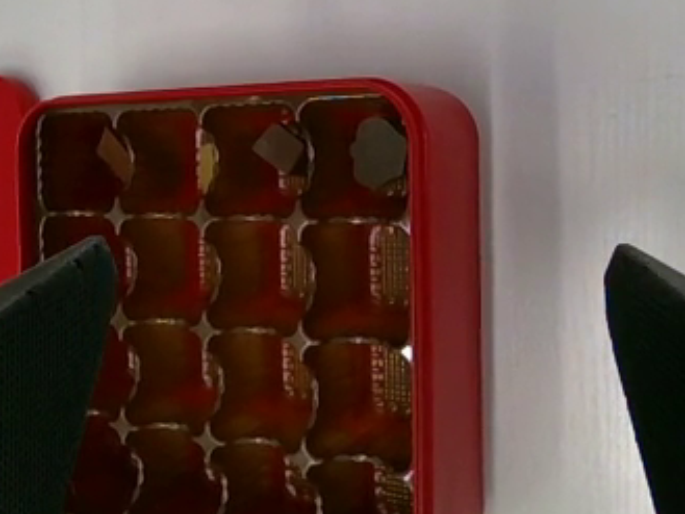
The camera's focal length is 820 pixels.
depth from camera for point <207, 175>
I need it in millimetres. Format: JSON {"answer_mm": 333}
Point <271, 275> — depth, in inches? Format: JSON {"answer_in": 12.8}
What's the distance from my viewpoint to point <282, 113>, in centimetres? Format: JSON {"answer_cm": 30.8}
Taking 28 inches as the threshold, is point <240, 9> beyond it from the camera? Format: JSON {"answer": false}
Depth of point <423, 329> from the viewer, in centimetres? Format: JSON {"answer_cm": 26.8}
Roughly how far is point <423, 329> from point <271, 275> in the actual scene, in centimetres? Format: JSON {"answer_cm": 8.0}
